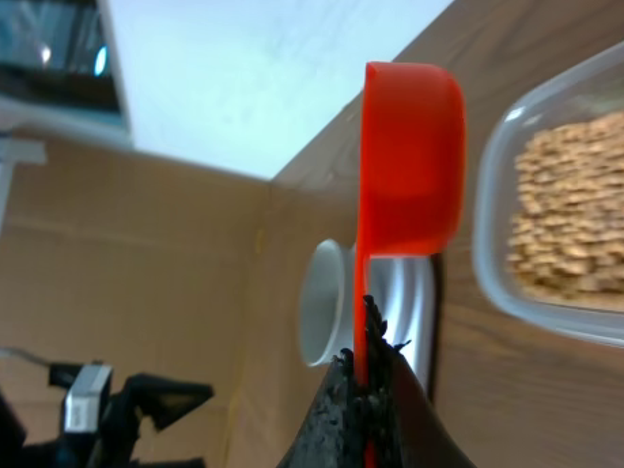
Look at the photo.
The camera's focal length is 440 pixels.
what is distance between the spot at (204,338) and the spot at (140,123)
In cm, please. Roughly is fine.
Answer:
~53 cm
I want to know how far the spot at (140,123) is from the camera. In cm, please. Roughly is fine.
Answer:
~99 cm
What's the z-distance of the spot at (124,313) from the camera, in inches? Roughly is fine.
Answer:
~43 in
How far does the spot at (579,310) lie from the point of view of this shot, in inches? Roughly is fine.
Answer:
~7 in
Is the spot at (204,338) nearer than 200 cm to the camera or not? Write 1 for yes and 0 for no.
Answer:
1
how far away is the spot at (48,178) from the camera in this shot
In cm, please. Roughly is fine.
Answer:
~110 cm
